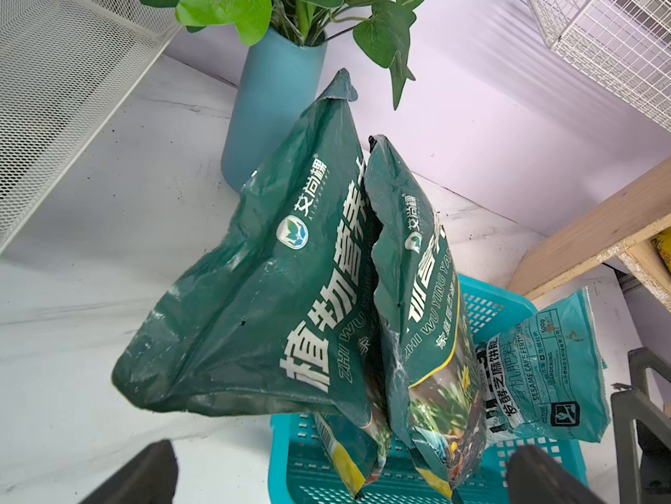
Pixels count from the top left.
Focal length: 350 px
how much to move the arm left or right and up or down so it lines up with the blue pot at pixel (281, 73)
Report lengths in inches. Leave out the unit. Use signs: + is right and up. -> (-2.7, 3.6)
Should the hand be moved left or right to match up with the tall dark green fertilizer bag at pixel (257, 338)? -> left
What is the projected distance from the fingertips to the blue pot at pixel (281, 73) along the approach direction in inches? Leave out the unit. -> 13.1
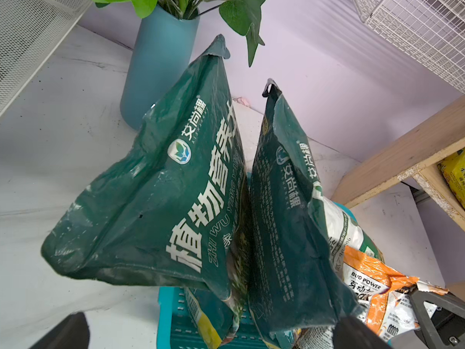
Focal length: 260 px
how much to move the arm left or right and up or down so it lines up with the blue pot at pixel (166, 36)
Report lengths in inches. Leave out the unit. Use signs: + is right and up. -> (-2.7, 3.8)
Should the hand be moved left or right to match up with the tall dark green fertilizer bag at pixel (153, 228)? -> left
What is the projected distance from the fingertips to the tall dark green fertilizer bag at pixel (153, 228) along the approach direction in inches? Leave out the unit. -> 2.8
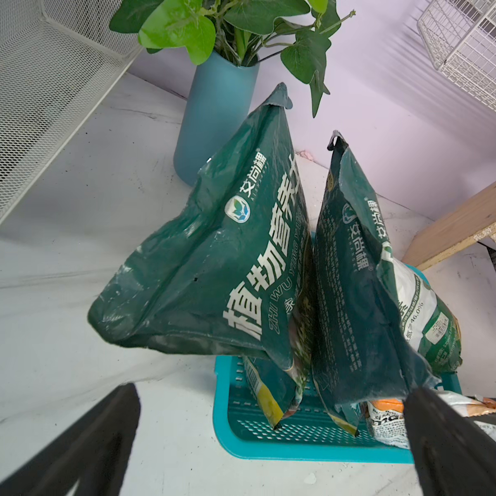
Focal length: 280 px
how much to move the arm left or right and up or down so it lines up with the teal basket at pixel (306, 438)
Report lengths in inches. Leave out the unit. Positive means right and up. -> (1.1, -8.5)
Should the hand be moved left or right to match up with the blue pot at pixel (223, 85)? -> left
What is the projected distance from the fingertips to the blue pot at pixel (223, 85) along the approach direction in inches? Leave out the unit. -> 13.0
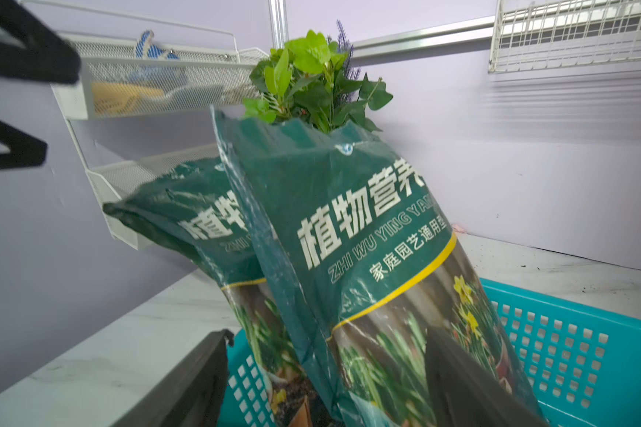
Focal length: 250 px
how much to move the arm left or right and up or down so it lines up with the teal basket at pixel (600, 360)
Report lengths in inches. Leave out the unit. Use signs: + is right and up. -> (10.3, -5.7)
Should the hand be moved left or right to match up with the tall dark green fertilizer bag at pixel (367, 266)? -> right
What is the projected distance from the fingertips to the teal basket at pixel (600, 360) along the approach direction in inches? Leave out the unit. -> 3.4
